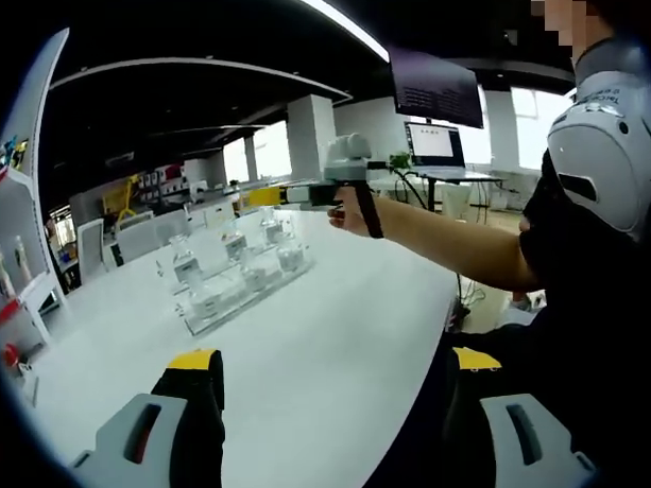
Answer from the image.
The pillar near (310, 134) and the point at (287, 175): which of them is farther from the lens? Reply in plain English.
Depth comparison of the pillar near (310, 134) and the point at (287, 175): the farther is the point at (287, 175).
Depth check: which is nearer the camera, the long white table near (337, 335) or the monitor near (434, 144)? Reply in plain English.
Comparing how far the long white table near (337, 335) and the monitor near (434, 144) are from the camera, the nearer is the long white table.
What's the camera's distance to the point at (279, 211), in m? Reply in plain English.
The distance from the camera to the point at (279, 211) is 1.319 m.
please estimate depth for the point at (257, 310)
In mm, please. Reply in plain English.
The camera sees the point at (257, 310) at a depth of 395 mm.
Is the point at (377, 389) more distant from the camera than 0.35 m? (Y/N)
N
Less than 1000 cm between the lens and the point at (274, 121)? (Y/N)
Y
